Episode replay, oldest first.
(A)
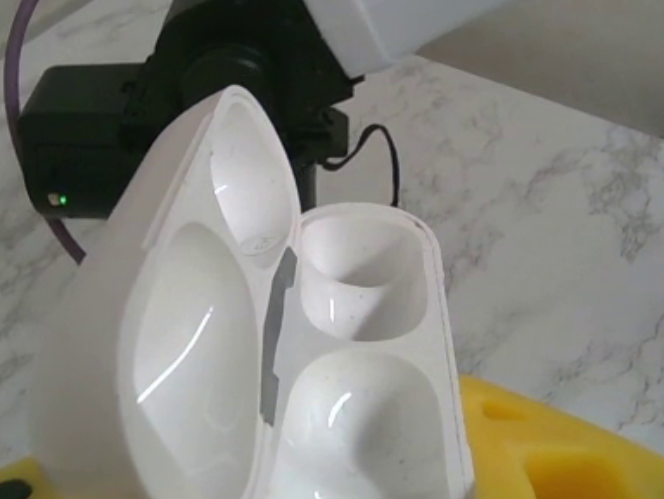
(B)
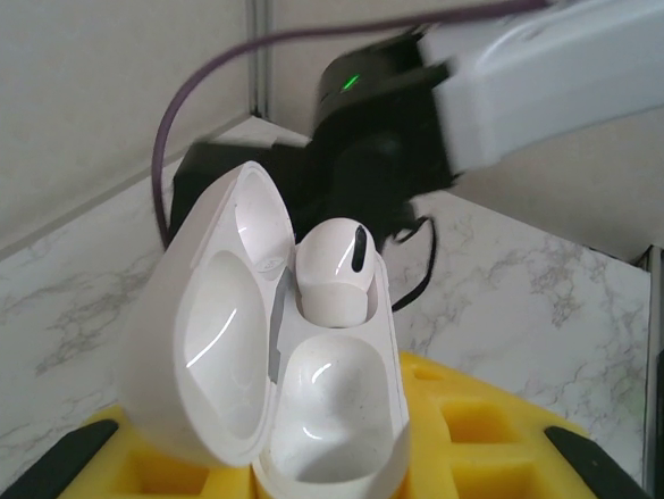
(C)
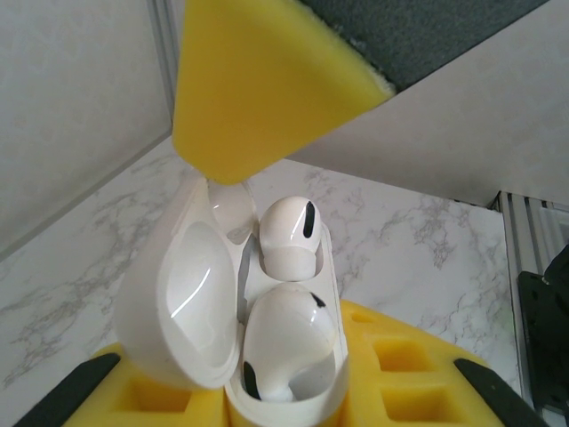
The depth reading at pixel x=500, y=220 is 23.8 inches.
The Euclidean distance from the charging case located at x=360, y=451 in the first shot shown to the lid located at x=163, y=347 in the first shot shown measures 0.9 inches.
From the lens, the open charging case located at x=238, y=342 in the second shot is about 2.4 inches away.
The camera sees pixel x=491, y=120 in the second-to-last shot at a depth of 7.5 inches.
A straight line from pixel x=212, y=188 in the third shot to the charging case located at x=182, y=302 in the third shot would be 1.2 inches long.
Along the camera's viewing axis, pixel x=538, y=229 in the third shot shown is 23.2 inches out.
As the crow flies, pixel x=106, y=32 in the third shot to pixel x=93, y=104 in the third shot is 5.0 inches.
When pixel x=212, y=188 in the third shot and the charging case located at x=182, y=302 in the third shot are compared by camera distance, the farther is pixel x=212, y=188 in the third shot.
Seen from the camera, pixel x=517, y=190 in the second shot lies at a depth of 28.8 inches.
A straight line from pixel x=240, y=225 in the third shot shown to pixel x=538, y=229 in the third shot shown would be 26.8 inches long.
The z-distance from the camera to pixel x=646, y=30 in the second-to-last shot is 6.7 inches.
